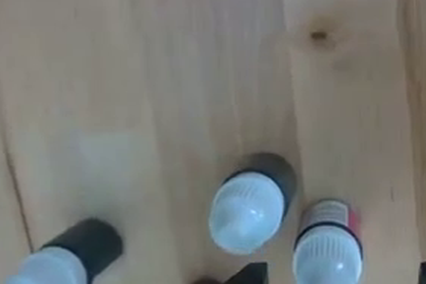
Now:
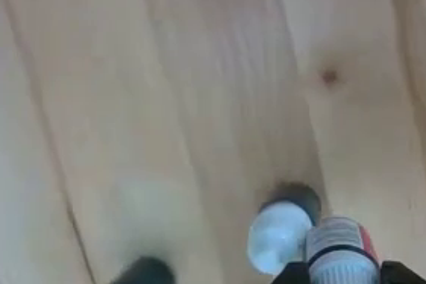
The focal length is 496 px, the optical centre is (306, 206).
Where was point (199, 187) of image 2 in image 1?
[160, 147]
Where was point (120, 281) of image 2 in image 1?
[57, 243]
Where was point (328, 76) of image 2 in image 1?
[317, 37]
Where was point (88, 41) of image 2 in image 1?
out of view
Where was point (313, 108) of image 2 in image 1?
[296, 71]
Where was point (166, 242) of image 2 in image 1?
[116, 204]
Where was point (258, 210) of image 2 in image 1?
[224, 179]
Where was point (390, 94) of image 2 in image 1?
[384, 66]
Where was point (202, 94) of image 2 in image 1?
[173, 42]
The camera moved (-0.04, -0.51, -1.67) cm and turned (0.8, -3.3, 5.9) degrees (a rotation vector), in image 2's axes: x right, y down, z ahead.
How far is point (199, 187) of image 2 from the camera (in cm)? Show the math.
Same point in image 1: (160, 147)
Lens distortion: small
Without the rotation = (160, 147) rotated by (-0.8, 3.3, -5.9) degrees = (186, 168)
Shift in y = 168 − 187 = -19 px
Pixels from centre = 168 − 206 = -38 px
Depth = (focal length × move down − pixels from centre × move ahead) ÷ shift = (496 × (-0.51) − (-38) × (-1.67)) ÷ (-19) = (-252.96 − 63.46) ÷ (-19) = -316.42 ÷ (-19) = 16.7 cm
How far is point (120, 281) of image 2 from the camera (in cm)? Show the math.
Same point in image 1: (57, 243)
Lens distortion: small
Without the rotation = (57, 243) rotated by (-0.8, 3.3, -5.9) degrees = (97, 272)
Shift in x = 97 − 120 = -23 px
Pixels from centre = 97 − 306 = -209 px
Depth = (focal length × move right − pixels from centre × move ahead) ÷ shift = (496 × (-0.04) − (-209) × (-1.67)) ÷ (-23) = (-19.84 − 349.03) ÷ (-23) = -368.87 ÷ (-23) = 16.0 cm
